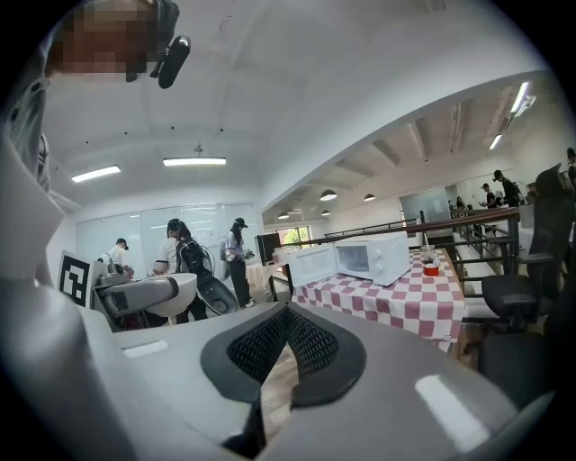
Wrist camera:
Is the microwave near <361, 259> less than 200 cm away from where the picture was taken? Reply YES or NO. YES.
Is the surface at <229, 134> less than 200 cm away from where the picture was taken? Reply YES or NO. NO.
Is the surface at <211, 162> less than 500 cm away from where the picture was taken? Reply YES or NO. YES.
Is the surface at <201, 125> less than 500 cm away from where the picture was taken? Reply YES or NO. YES.
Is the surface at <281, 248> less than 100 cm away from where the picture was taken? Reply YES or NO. NO.
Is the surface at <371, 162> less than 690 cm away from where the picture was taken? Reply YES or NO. YES.
